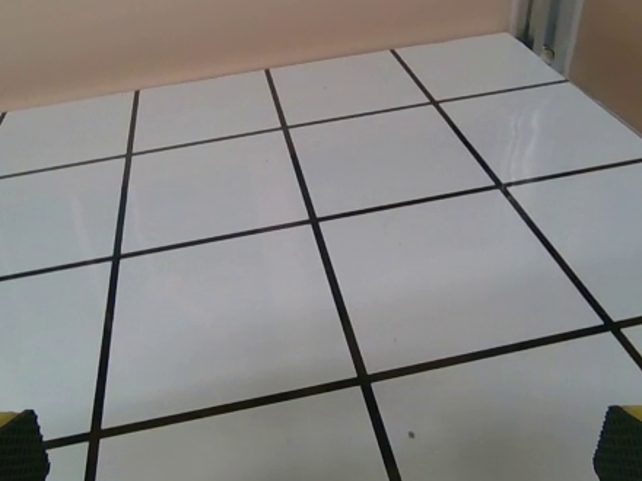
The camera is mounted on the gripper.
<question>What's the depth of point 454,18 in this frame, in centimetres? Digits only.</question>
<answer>48.6</answer>
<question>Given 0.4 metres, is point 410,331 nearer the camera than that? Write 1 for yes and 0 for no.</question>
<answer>1</answer>
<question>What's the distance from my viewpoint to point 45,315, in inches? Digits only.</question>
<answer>10.1</answer>
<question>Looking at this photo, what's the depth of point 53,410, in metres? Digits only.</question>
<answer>0.218</answer>
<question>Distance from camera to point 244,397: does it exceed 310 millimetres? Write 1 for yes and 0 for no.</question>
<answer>0</answer>
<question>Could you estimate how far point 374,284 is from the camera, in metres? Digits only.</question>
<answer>0.257</answer>
